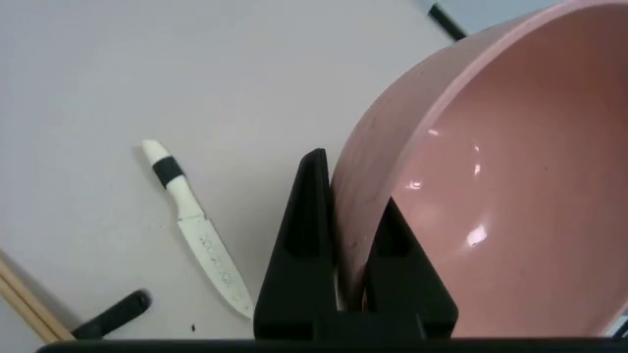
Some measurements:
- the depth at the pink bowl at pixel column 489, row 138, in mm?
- ~145 mm
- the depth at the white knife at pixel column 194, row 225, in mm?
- ~312 mm
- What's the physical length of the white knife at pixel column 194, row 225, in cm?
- ~20.6 cm
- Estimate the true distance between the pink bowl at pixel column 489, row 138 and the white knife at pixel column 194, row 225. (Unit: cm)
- ~26.4 cm
